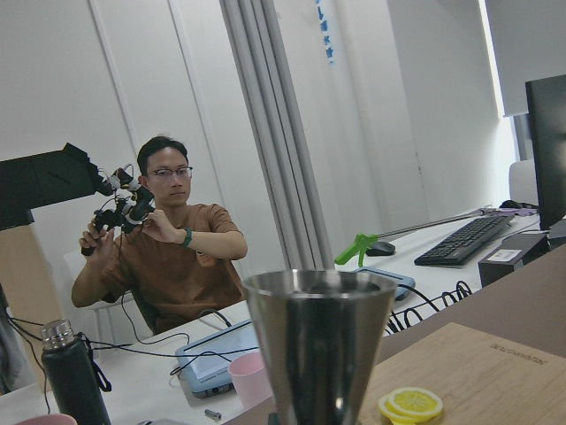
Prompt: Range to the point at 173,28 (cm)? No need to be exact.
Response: I'd estimate 232 centimetres.

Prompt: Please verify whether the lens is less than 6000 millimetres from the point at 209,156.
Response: Yep.

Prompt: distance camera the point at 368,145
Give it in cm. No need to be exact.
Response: Roughly 267 centimetres from the viewpoint.

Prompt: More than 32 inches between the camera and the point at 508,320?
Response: Nope.

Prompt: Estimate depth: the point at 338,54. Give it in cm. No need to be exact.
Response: Roughly 258 centimetres.

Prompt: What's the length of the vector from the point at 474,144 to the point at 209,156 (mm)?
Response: My estimate is 1560 millimetres.

